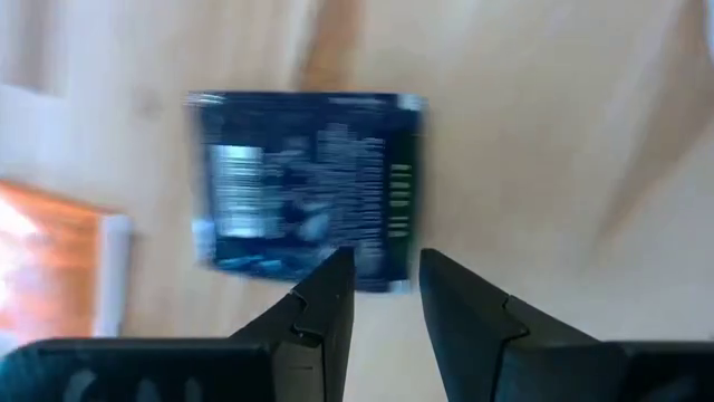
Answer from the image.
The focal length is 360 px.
Tell me how to nudge the arm so it's aiming right at the dark blue sachet at [306, 183]. [mm] Format: JSON Count right and down as positive. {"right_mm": -28, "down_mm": -20}
Range to the dark blue sachet at [306, 183]? [mm] Format: JSON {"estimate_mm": 123}
